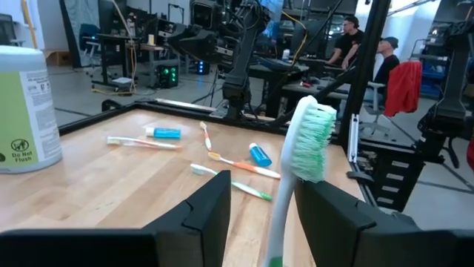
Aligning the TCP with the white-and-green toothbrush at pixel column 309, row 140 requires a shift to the right.
